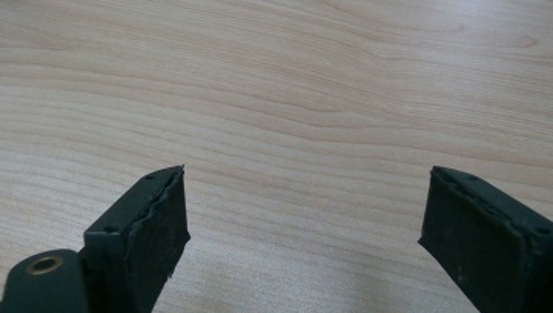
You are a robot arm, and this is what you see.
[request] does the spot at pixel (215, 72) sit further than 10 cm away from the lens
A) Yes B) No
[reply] A) Yes
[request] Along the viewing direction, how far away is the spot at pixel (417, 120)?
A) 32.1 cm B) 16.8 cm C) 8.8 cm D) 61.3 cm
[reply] B) 16.8 cm
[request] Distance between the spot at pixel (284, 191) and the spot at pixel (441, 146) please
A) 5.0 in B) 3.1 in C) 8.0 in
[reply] B) 3.1 in
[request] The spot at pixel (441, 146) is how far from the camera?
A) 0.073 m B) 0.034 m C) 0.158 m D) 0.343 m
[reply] C) 0.158 m
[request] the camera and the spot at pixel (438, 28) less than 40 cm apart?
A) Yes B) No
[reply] A) Yes
